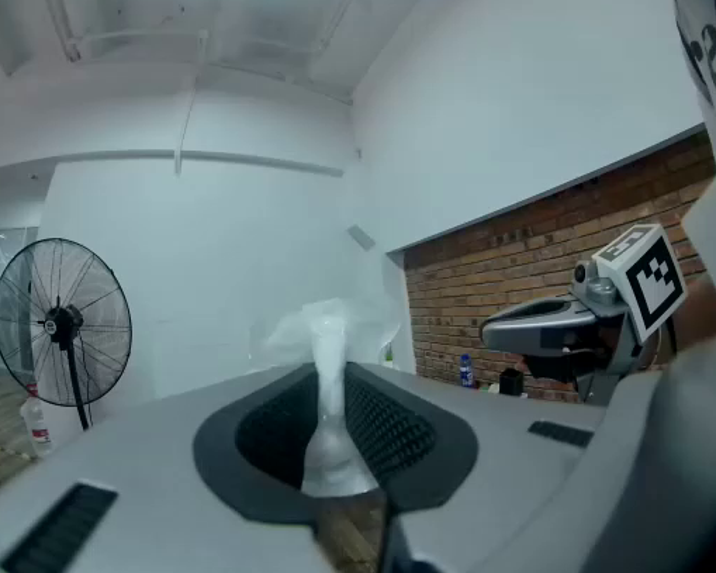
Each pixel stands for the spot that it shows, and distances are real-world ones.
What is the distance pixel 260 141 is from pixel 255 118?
11.11 inches

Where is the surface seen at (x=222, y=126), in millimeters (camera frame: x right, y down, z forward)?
(-1104, -1327, 1248)

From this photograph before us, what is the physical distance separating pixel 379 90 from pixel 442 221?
1.52m

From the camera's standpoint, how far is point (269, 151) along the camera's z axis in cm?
144.3

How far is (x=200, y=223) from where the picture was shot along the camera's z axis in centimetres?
121.2

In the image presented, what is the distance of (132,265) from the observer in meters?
0.95

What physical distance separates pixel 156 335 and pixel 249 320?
641 mm

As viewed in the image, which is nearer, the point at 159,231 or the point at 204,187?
the point at 159,231

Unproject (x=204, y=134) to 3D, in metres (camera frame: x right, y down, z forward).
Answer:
(-1.210, -1.204, 1.171)

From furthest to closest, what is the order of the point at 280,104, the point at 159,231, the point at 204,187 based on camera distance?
1. the point at 280,104
2. the point at 204,187
3. the point at 159,231

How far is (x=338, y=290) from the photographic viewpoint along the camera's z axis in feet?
5.60

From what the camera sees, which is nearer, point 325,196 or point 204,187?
point 204,187

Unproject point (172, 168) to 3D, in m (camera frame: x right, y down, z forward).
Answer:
(-1.402, -0.876, 1.096)

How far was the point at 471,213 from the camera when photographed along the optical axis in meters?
1.12

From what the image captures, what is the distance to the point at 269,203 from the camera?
1483mm

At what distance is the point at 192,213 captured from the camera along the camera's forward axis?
3.873 feet

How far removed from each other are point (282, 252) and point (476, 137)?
4.910 ft

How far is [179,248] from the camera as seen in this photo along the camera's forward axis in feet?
3.70

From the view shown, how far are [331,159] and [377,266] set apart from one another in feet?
3.55

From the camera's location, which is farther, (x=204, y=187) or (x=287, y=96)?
(x=287, y=96)

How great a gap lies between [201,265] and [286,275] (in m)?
0.60

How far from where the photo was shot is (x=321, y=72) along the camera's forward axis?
1.64 metres

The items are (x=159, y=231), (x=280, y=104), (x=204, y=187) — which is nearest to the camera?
(x=159, y=231)
